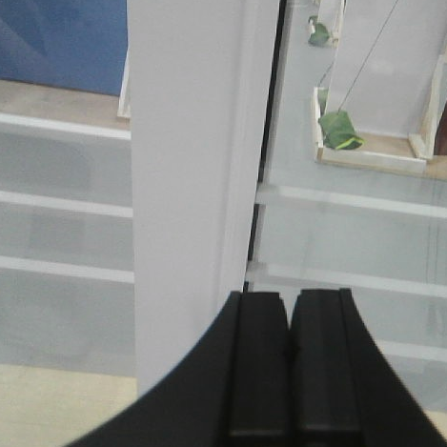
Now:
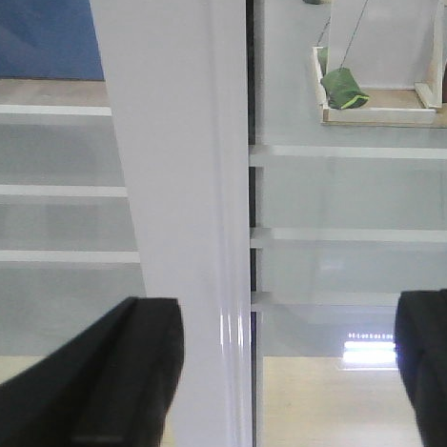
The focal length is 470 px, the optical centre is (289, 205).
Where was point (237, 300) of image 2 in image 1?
hidden
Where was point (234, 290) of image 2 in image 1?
hidden
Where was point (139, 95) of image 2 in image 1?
[160, 127]
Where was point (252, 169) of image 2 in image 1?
[256, 205]
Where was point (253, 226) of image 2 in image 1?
[249, 259]
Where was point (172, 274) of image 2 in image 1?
[163, 299]
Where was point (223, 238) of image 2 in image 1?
[219, 269]
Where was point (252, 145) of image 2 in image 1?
[259, 183]
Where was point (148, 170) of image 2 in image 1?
[157, 196]
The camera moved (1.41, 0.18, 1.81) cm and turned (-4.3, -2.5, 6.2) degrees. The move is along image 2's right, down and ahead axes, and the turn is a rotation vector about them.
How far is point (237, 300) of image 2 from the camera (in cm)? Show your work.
Match in image 1: hidden, so can't triangulate
Depth: about 36.7 cm
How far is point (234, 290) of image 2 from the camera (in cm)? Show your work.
Match in image 1: hidden, so can't triangulate
Depth: about 36.1 cm
